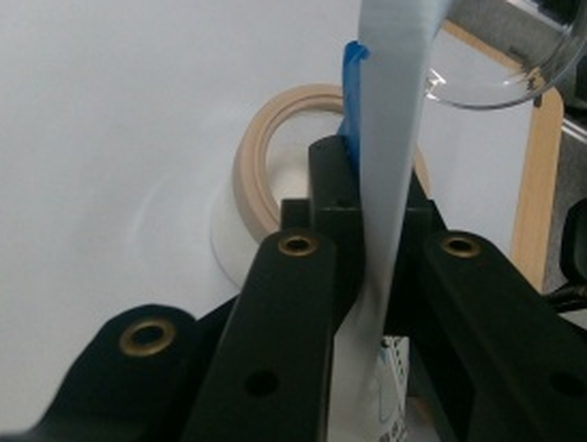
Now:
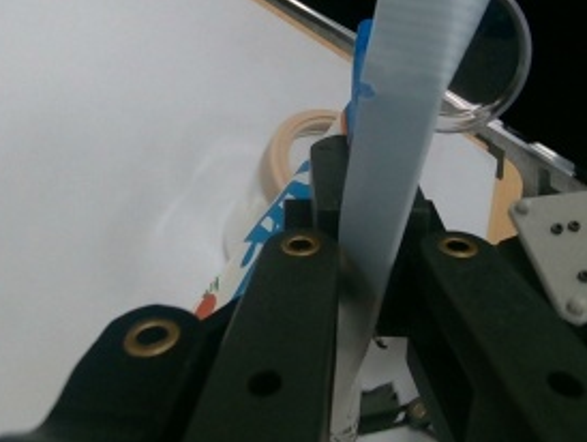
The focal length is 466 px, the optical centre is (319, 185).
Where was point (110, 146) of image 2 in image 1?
[68, 133]
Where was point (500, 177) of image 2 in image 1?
[538, 105]
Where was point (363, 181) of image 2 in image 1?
moved
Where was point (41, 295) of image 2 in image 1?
[9, 327]
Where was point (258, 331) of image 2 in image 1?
on the gripper
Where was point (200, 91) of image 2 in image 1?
[172, 44]
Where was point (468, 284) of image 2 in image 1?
on the gripper
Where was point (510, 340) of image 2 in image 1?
on the gripper
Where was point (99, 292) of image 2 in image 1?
[74, 315]
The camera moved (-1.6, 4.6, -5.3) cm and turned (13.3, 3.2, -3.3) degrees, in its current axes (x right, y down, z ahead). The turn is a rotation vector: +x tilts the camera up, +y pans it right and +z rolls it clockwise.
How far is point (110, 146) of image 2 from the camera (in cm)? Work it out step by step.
In image 1: (68, 133)
Lens distortion: small
Corrected for the turn = (68, 133) rotated by (-13.3, -3.2, 3.3) degrees = (34, 226)
Parallax in y = 226 - 146 = 80 px
Pixels from centre = 226 - 185 = 41 px
Depth = (focal length × move down - pixels from centre × move ahead) / parallax = (466 × 4.6 - 41 × (-5.3)) / 80 = (2143.6 - (-217.3)) / 80 = 2360.9 / 80 = 29.5 cm
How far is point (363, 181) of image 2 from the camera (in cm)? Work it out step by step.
In image 1: it moved, so can't triangulate
Estimated depth ≈ 7.6 cm
